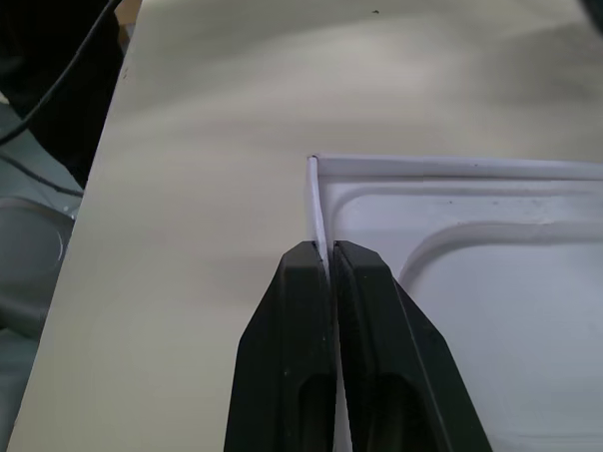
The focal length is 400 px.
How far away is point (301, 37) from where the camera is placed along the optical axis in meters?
0.234

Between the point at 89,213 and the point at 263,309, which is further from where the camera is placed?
the point at 89,213

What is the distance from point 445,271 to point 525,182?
0.046 metres

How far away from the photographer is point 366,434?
6.3cm

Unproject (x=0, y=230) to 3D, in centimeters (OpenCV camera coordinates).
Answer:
(-21.9, 0.4, 27.7)

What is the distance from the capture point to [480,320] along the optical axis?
103mm

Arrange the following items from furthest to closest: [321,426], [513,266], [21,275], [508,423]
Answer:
[21,275] → [513,266] → [508,423] → [321,426]

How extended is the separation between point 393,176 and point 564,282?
5.7 cm

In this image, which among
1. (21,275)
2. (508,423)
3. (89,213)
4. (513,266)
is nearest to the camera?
(508,423)

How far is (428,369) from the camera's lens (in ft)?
0.200

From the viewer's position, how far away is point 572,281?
0.372ft

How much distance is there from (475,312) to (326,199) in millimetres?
51

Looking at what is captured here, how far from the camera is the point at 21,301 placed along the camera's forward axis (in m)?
0.275

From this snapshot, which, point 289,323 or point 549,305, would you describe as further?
point 549,305

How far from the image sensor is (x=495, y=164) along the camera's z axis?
5.07 inches

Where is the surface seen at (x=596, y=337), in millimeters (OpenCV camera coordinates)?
(77, 29, 103)

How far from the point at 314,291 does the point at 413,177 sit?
7.0cm

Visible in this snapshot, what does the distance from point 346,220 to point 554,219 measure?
0.066 m

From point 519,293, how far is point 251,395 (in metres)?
0.085

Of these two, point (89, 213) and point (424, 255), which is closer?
point (424, 255)

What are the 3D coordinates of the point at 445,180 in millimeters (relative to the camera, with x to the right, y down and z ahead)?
(46, -15, 127)

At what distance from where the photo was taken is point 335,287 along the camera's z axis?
8.2cm

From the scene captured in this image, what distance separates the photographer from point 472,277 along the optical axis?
0.362ft
